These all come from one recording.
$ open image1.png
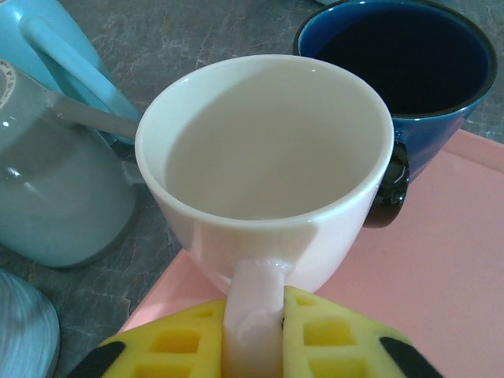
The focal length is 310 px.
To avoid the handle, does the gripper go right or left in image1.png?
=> left
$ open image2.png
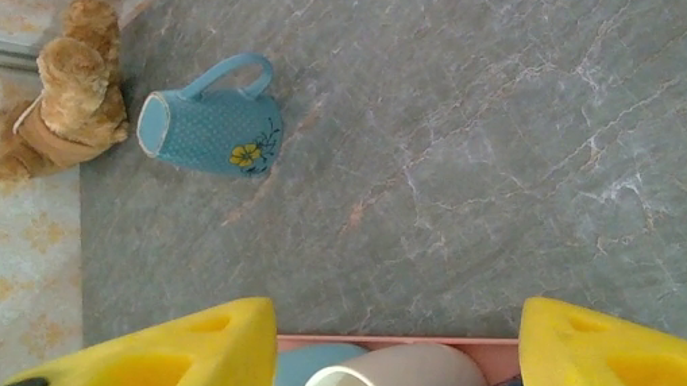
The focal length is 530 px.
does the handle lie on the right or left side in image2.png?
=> left
